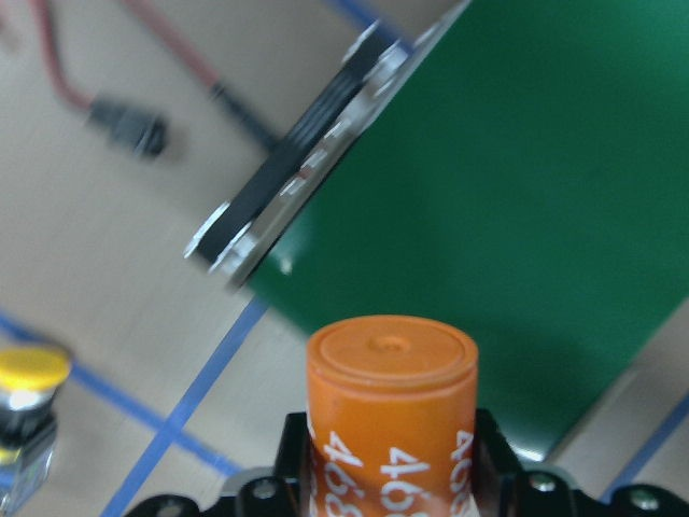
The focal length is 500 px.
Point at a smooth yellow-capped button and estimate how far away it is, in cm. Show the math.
Pixel: (29, 368)
Edge pixels: (35, 347), (35, 390)
Span in the image = 390 - 347 = 43 px
Physical span ≈ 2.4 cm
Depth = focal length * physical span / span in the image = 500 * 2.4 / 43 = 27.9 cm
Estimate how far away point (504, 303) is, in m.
0.201
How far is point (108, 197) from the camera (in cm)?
26.2
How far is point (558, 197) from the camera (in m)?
0.196
